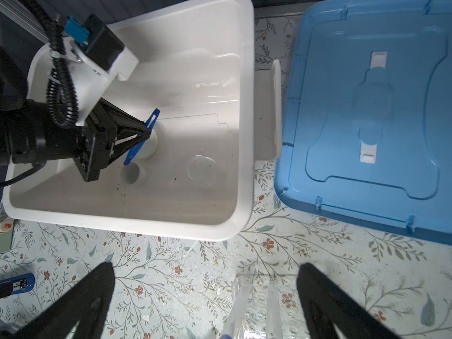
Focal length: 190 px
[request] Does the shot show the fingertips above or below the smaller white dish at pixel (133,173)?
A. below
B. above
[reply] A
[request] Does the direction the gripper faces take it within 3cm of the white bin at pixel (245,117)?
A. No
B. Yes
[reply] A
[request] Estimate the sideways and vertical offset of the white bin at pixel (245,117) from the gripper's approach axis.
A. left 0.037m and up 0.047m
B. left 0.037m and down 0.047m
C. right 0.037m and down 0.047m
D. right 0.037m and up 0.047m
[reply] D
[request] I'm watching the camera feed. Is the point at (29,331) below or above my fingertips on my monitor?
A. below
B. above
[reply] A
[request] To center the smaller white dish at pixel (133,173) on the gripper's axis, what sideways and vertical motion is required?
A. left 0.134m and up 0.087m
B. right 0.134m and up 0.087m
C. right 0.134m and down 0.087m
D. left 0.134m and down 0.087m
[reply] D
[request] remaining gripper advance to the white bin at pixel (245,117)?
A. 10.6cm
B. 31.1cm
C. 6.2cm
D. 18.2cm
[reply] A
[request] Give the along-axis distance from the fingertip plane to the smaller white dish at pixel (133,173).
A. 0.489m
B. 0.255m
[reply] B
